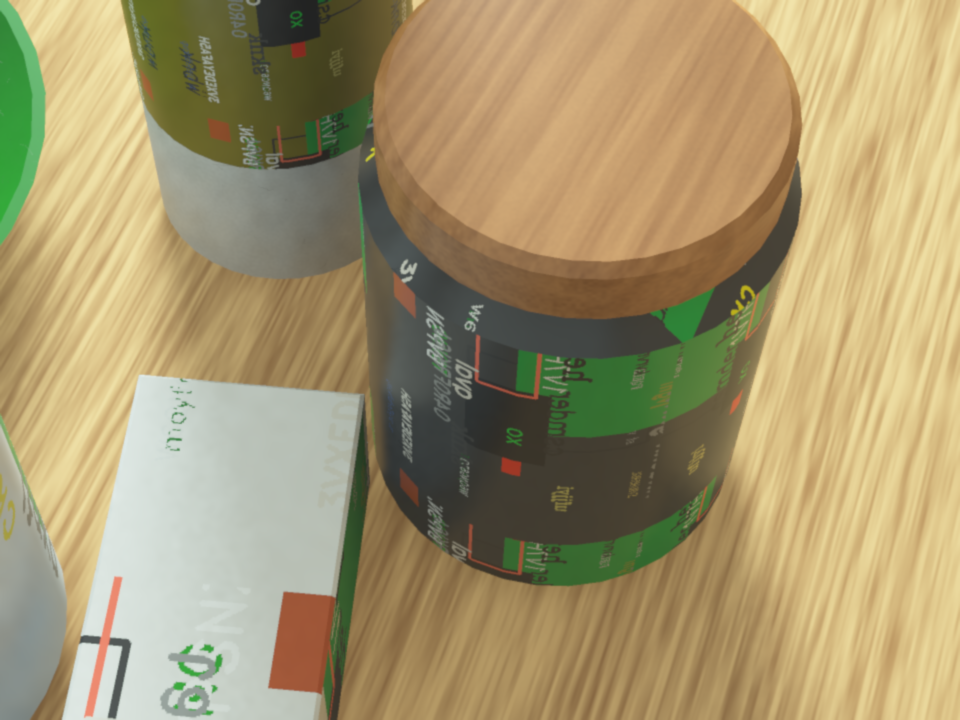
Input: How far is the jar seen at (571, 271) from where the picture was taken? I need it in centimeters. No need to be exact.
Output: 28
Input: How far is pixel (321, 274) from where the picture was taken? I need it in centimeters. No need to be exact.
Output: 41
Input: How far is pixel (292, 99) from where the picture was taken? I need it in centimeters. No need to be exact.
Output: 36
